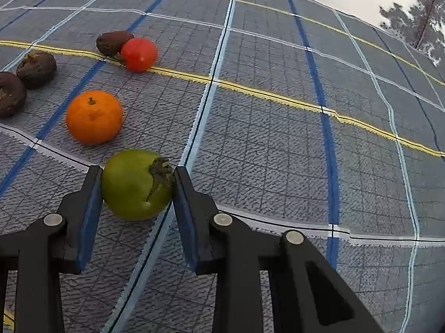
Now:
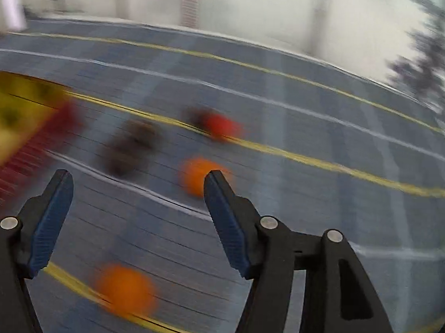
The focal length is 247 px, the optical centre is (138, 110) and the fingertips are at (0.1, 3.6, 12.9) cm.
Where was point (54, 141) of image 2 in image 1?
out of view
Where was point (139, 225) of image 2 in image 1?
out of view
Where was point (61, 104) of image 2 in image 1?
out of view
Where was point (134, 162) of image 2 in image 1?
[14, 101]
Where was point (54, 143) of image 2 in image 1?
out of view
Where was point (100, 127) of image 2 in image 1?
[0, 67]
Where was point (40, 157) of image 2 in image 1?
out of view
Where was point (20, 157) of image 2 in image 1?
out of view
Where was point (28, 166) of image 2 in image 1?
out of view
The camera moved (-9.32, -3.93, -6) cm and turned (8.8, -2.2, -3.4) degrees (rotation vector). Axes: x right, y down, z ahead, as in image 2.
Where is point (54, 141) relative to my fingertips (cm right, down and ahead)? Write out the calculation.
Match in image 1: out of view, so can't triangulate
Depth: about 26.9 cm
Right of the camera: about -9.6 cm
Down from the camera: about 3.6 cm
Offset = (right, down, depth) - fingertips = (-9.6, 3.6, 26.9) - (0.1, 3.6, 12.9) = (-9.7, 0.0, 14.0) cm
Would closing now pinch that exact spot? no
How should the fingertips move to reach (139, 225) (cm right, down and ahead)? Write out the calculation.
Match in image 1: out of view, so can't triangulate
Depth: about 20.2 cm
Right of the camera: about 0.1 cm
Down from the camera: about 10.3 cm
Offset = (right, down, depth) - fingertips = (0.1, 10.3, 20.2) - (0.1, 3.6, 12.9) = (0.0, 6.7, 7.3) cm
Would closing now pinch that exact spot? no
